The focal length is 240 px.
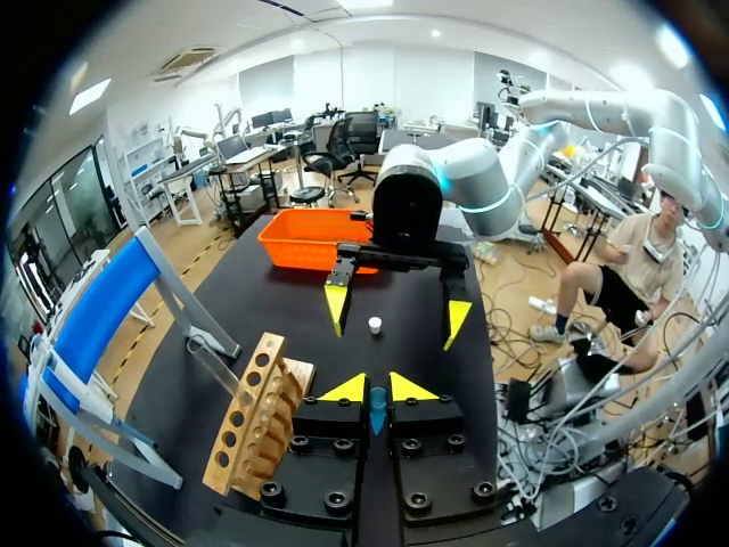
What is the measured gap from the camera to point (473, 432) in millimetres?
292

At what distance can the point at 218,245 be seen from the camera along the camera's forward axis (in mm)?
2035

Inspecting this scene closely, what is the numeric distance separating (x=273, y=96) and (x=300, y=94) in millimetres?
684

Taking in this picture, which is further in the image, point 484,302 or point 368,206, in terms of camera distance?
point 368,206

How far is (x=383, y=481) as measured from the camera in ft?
0.812

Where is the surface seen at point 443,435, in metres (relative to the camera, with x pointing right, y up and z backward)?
(0.023, -0.053, -0.071)

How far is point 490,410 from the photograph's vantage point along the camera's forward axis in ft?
1.033

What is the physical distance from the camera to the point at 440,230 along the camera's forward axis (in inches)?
27.01

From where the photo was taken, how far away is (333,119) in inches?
139.71

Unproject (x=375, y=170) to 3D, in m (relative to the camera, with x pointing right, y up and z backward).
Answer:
(-0.022, 1.742, -3.372)

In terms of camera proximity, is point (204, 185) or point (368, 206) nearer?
point (368, 206)

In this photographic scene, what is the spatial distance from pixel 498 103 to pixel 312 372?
5.468 metres

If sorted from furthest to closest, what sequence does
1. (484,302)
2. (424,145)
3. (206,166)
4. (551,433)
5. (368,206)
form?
1. (206,166)
2. (368,206)
3. (424,145)
4. (484,302)
5. (551,433)

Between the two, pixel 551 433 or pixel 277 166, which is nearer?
pixel 551 433

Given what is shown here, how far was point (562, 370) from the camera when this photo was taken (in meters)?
0.767

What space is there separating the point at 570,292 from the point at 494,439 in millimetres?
1177

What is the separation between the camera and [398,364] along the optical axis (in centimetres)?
38.6

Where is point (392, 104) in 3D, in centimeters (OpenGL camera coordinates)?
(30.4, 354.4, -375.5)

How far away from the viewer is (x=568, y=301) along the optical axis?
104.9cm

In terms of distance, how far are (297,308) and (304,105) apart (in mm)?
5440

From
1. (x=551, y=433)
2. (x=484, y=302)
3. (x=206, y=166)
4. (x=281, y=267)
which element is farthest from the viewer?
(x=206, y=166)

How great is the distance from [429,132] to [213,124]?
15.695 feet

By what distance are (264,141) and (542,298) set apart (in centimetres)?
539.5
